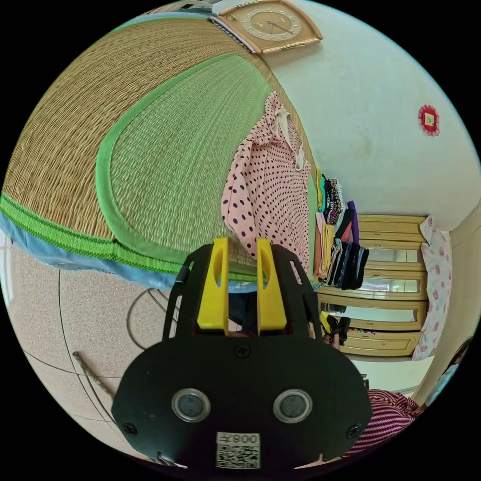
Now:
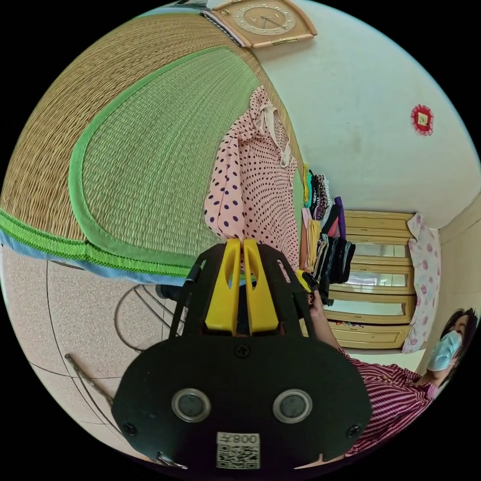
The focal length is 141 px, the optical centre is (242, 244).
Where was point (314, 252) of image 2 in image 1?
[328, 257]
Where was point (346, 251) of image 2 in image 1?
[360, 256]
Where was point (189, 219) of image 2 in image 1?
[214, 222]
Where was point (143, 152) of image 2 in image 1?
[171, 155]
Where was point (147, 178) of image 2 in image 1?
[175, 180]
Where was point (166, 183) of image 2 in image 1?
[193, 186]
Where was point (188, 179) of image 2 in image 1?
[213, 183]
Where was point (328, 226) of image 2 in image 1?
[341, 231]
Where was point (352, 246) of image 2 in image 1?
[366, 251]
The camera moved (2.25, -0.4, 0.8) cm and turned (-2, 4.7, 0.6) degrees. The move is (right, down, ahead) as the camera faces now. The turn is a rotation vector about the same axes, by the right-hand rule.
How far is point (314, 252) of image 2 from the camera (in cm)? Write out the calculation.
In image 1: (328, 257)
Lens distortion: too large to triangulate
Depth ≈ 109.5 cm
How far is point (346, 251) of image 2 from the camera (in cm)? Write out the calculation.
In image 1: (360, 256)
Lens distortion: too large to triangulate
Depth ≈ 134.3 cm
